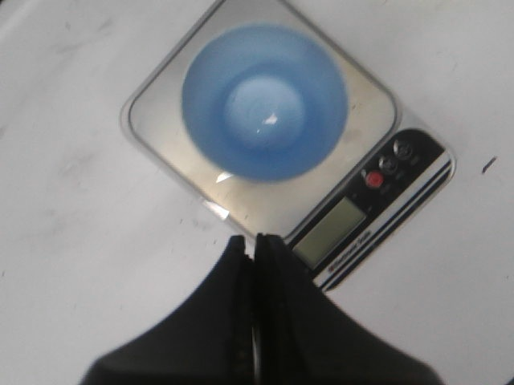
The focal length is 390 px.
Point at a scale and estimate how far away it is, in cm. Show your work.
Location: (332, 212)
Opposite edges: (180, 43), (391, 231)
Size in the image = √((391 − 180)² + (231 − 43)²) = 283 px
Real size ≈ 19.4 cm
Distance from the camera = focal length × real size / size in the image = 390 × 19.4 / 283 = 26.7 cm
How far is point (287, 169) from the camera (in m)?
0.259
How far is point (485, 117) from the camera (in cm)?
29.1
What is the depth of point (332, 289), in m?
0.283
